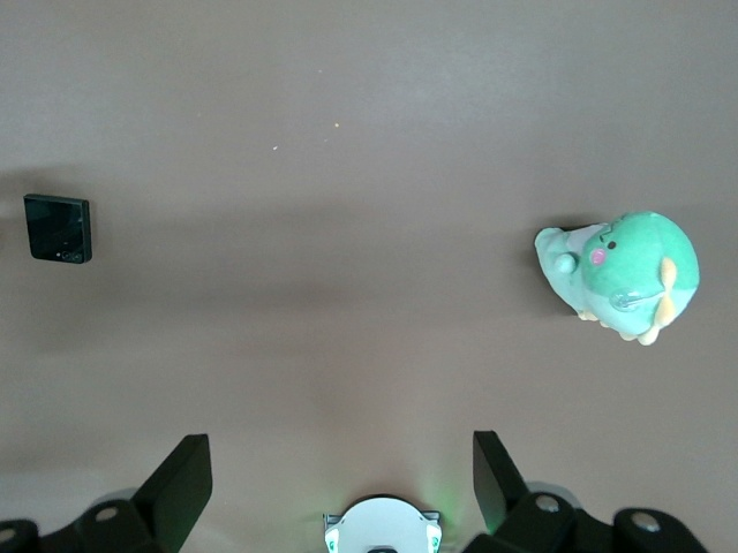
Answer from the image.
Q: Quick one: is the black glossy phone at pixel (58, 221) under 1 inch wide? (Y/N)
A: N.
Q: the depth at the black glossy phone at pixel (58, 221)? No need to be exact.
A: ~22 inches.
